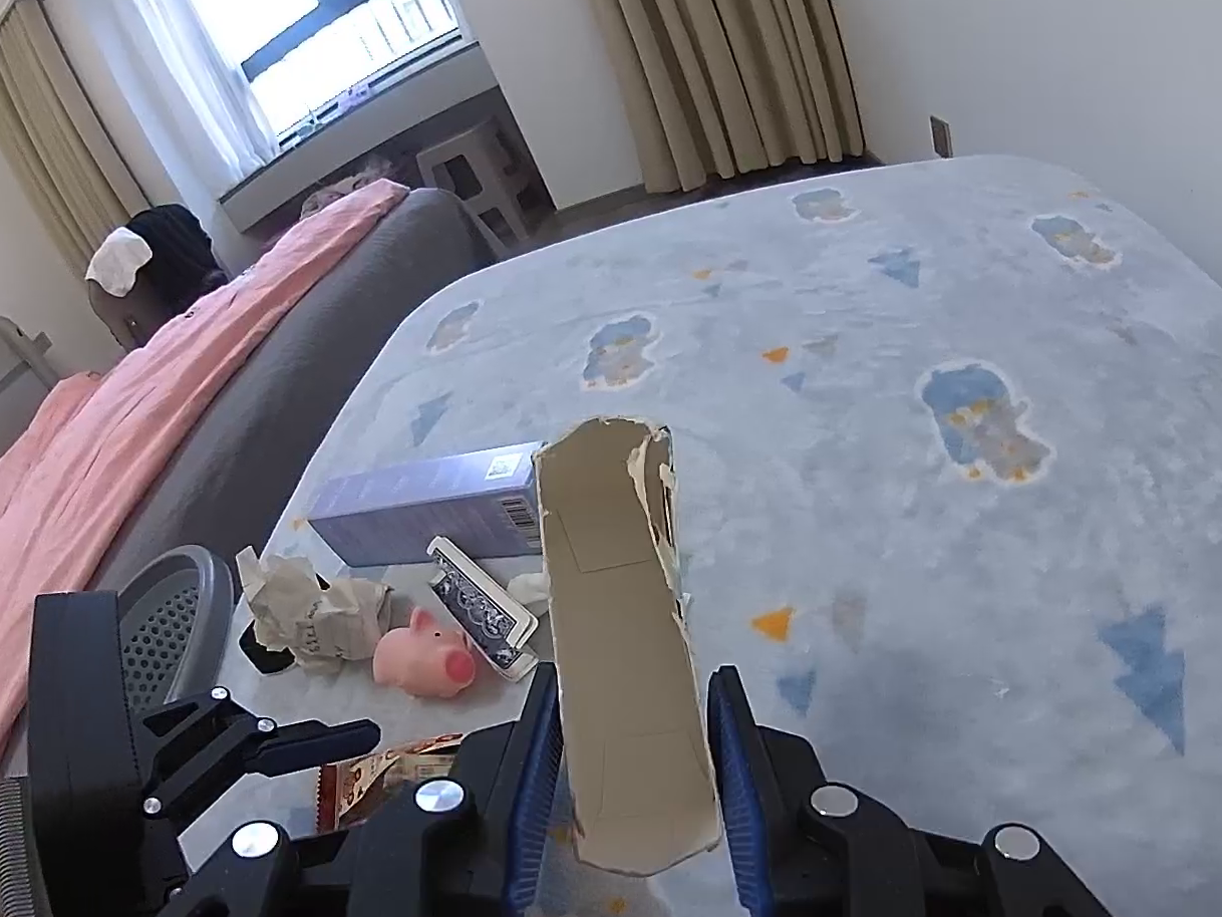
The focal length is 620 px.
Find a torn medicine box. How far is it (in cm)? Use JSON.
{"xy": [638, 765], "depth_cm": 10.1}
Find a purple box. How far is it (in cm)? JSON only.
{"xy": [382, 515], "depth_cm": 29.3}
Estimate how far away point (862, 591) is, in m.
0.221
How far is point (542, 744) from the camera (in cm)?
9.3
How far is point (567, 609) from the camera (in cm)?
11.1
